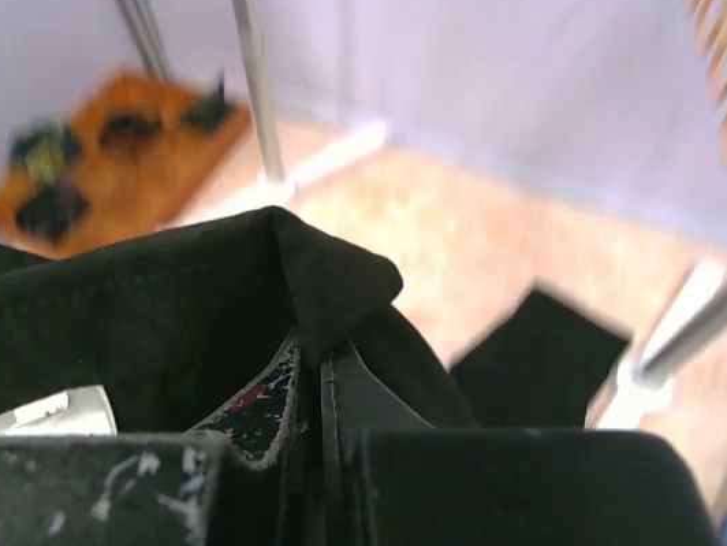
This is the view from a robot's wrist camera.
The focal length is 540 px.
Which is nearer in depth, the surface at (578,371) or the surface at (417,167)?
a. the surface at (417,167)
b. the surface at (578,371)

b

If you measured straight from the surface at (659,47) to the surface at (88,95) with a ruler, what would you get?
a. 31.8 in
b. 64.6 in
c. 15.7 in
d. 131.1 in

a

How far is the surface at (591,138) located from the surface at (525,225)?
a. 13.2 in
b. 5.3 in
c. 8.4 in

b

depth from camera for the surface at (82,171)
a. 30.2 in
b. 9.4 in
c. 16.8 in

a

